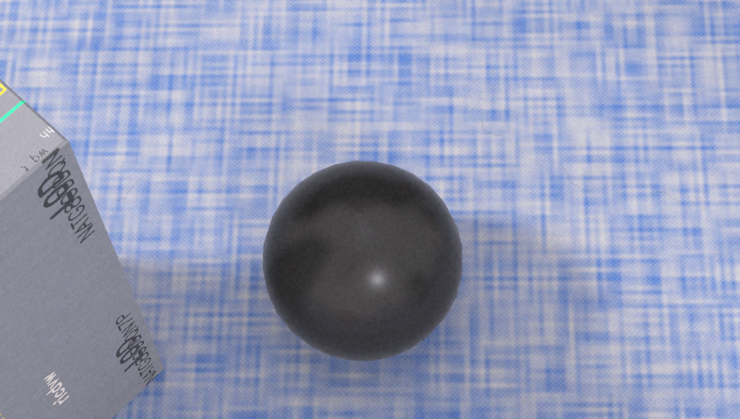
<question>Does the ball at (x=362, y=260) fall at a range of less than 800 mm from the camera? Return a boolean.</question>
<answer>true</answer>
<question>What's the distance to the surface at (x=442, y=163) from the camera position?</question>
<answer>618 mm</answer>
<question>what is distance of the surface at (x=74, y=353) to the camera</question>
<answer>522 mm</answer>
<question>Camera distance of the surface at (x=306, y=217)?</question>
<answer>541 mm</answer>
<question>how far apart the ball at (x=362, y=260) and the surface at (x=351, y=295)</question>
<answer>12 mm</answer>
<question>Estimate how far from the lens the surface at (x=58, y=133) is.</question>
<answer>437 mm</answer>
